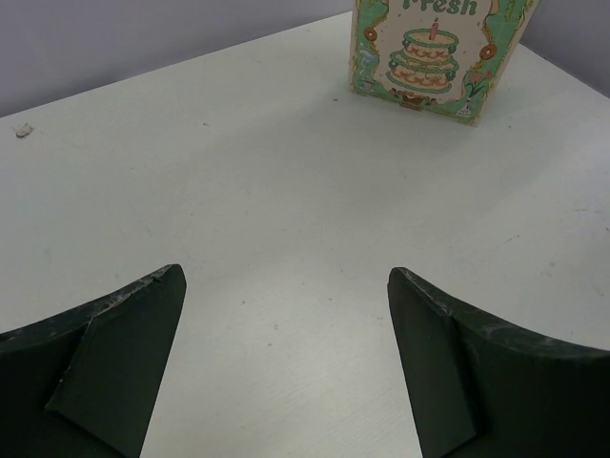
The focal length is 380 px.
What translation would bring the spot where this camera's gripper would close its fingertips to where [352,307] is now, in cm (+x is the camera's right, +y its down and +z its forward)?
(6.4, 6.4, 25.6)

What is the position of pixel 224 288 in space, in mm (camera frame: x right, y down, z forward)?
(-82, 62, 417)

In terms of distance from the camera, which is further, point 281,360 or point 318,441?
point 281,360

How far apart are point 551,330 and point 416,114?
0.35m

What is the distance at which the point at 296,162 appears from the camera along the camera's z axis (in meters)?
0.52

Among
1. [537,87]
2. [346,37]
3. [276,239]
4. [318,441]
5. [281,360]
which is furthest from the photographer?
[346,37]

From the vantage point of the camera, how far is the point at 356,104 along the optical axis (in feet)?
1.91

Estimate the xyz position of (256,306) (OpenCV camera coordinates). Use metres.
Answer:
(-0.044, 0.080, 0.406)

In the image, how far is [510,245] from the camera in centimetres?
44.8

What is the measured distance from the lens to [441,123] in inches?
22.16

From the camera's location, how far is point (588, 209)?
0.48 m

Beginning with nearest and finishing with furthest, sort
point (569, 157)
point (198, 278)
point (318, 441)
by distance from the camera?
point (318, 441)
point (198, 278)
point (569, 157)

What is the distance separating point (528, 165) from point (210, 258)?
0.45 m

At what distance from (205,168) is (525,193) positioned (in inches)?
16.94

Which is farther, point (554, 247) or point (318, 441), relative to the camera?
point (554, 247)

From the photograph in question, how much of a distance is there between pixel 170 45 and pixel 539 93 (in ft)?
2.03

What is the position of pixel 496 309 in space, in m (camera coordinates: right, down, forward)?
(0.216, 0.084, 0.405)

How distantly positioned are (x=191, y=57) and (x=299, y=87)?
21.7cm

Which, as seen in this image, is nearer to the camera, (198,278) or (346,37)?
(198,278)

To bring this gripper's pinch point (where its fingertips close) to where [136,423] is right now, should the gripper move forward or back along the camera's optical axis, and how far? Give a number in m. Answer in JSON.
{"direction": "back", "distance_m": 0.040}

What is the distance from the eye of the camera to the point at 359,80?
1.858 ft

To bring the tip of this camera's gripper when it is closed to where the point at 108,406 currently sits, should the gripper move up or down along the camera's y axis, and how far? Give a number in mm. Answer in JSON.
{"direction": "down", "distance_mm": 27}

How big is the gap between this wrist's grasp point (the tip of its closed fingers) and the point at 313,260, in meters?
0.29

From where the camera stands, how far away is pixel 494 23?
17.11 inches

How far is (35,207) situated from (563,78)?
32.77 inches

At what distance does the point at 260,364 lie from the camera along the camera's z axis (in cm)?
37.4

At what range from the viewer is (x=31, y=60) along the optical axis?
1.789 ft
